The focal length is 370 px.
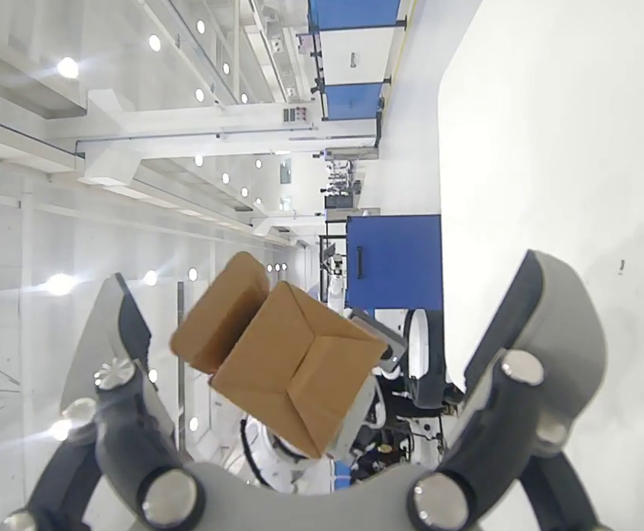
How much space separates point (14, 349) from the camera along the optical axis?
12.732 feet

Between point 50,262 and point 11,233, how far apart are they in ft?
1.885

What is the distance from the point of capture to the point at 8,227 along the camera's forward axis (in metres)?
3.916

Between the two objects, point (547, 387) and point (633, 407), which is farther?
point (633, 407)

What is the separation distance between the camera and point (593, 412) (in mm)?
312

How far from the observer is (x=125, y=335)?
3.59 inches

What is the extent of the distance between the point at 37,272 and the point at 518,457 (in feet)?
17.680

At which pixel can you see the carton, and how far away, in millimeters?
(292, 371), 231 millimeters

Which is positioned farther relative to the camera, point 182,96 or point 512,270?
point 182,96

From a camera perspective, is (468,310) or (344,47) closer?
(468,310)

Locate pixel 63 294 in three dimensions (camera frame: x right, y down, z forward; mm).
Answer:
(-3309, 398, 4524)

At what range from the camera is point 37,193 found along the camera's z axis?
430.1 cm

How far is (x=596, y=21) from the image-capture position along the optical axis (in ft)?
0.986

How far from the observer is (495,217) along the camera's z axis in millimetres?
511

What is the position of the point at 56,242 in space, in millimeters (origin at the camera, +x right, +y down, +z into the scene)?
(-3381, -286, 4473)

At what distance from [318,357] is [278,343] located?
26mm

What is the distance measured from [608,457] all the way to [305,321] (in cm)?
26.4

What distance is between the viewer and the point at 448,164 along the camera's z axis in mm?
731
